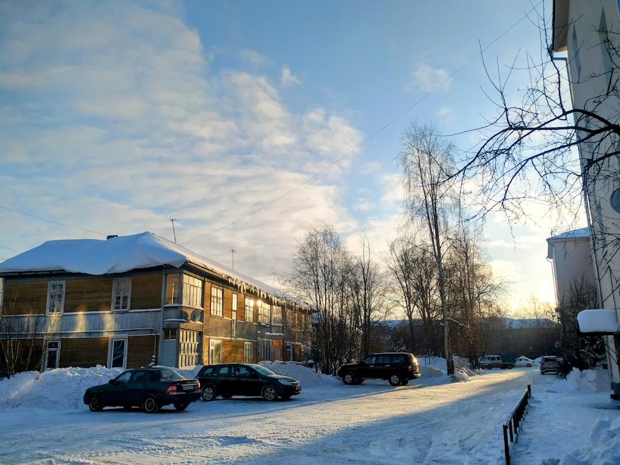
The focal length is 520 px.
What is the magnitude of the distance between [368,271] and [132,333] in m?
18.9

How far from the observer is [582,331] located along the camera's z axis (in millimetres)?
14440

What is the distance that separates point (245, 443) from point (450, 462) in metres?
4.06

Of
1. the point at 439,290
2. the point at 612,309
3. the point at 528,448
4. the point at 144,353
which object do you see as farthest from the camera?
the point at 439,290

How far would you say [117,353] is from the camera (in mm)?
27342

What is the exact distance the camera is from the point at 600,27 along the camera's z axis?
12.4 m

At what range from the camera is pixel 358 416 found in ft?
48.6

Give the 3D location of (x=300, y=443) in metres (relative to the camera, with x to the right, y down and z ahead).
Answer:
(-0.19, 4.16, 10.33)

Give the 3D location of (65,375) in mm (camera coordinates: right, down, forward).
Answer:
(-9467, 5554, 20264)

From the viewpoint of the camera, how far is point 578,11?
14675 mm

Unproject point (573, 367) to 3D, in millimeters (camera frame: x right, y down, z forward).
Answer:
(12935, 6645, 25764)

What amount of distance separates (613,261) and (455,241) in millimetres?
22204

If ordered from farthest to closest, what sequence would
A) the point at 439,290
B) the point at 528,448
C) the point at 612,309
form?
the point at 439,290
the point at 612,309
the point at 528,448

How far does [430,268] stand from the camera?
39161 millimetres

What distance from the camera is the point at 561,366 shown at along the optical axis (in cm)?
3183

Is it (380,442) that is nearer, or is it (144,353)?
(380,442)

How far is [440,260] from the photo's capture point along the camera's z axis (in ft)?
115

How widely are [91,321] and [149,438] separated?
1871cm

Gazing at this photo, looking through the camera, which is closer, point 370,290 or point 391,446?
point 391,446

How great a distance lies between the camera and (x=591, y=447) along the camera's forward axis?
7.07m

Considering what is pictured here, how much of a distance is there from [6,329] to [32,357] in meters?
4.22

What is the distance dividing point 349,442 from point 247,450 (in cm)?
209

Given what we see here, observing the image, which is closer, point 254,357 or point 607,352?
point 607,352
